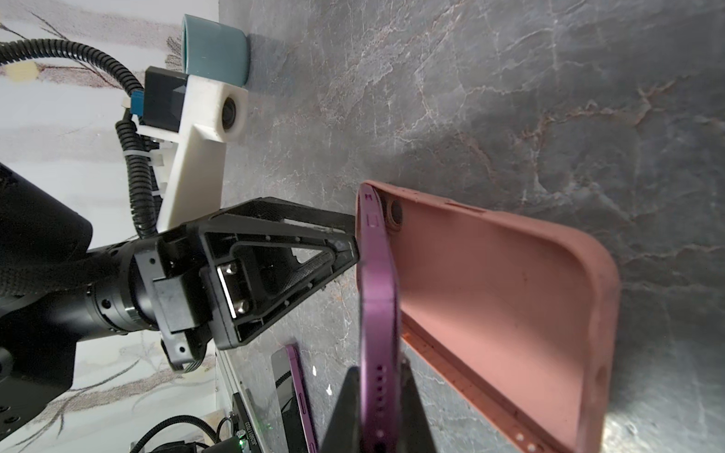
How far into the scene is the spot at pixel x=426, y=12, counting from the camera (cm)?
15.7
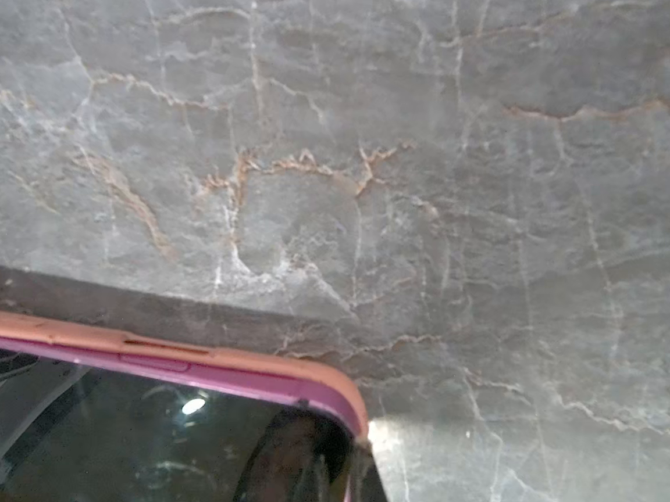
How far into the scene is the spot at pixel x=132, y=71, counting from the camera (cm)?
9.2
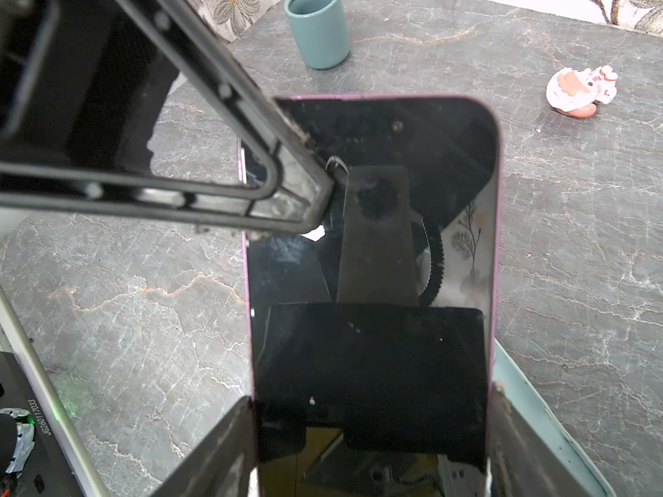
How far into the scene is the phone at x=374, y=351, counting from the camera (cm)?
8.5
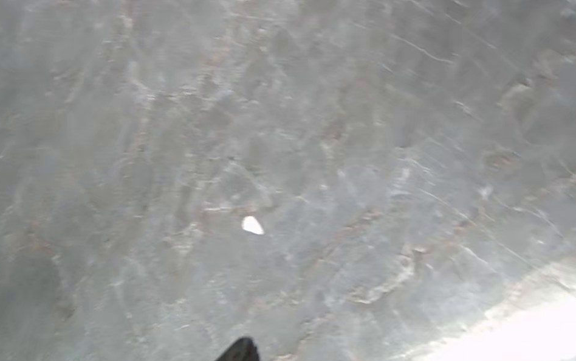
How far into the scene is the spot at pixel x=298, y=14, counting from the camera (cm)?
20.9
